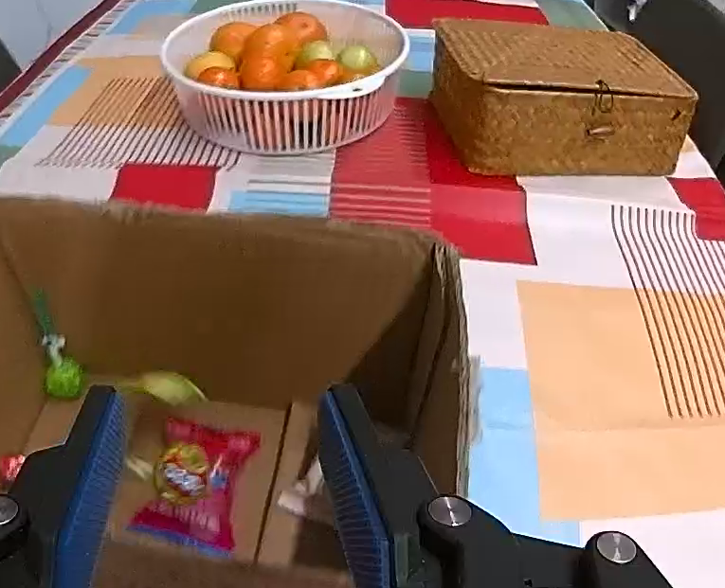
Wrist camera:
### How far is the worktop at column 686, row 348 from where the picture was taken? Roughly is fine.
40 cm

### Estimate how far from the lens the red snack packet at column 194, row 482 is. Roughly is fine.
30 cm

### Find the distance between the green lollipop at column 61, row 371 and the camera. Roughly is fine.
32 cm

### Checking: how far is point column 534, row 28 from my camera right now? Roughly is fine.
57 cm

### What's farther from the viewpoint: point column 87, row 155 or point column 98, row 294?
point column 87, row 155

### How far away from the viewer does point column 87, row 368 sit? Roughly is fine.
34 cm

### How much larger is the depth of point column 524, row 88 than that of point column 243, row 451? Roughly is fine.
15 cm

